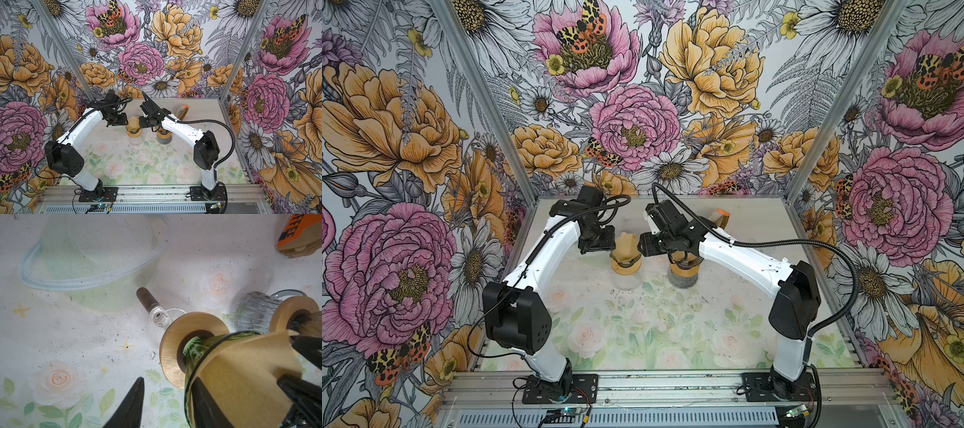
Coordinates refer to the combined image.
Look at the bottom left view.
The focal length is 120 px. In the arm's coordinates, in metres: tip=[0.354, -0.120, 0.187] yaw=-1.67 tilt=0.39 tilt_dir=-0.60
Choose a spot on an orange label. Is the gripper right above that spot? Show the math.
Orange label: pixel (296, 227)
Spot straight below the gripper: (158, 354)
Error right in the picture: about 0.323 m
Error up in the picture: about 0.208 m
Picture right, in the arm's axes = (cos(yaw), sin(yaw)) = (cos(-1.67), sin(-1.67)) = (-0.099, -0.995)
Picture up, in the arm's axes = (-sin(yaw), cos(yaw)) = (0.995, -0.099)
Move = error right * picture right + error up * picture up = 0.323 * (-0.099, -0.995) + 0.208 * (0.995, -0.099) = (0.175, -0.342) m
New position = tip + move = (0.354, -0.120) + (0.175, -0.342) = (0.529, -0.462) m
Length of the move = sqrt(0.175^2 + (-0.342)^2) = 0.384 m
Lined up (within 0.02 m)? 0.384 >= 0.02, so no
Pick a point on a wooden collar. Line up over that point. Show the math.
Wooden collar: pixel (293, 312)
Spot straight below the gripper: (158, 354)
Error right in the picture: about 0.225 m
Error up in the picture: about 0.041 m
Picture right, in the arm's axes = (cos(yaw), sin(yaw)) = (cos(-1.67), sin(-1.67)) = (-0.099, -0.995)
Picture up, in the arm's axes = (-sin(yaw), cos(yaw)) = (0.995, -0.099)
Move = error right * picture right + error up * picture up = 0.225 * (-0.099, -0.995) + 0.041 * (0.995, -0.099) = (0.019, -0.228) m
New position = tip + move = (0.354, -0.120) + (0.019, -0.228) = (0.373, -0.348) m
Length of the move = sqrt(0.019^2 + (-0.228)^2) = 0.229 m
Lined up to begin with (within 0.02 m)? 0.229 >= 0.02, so no
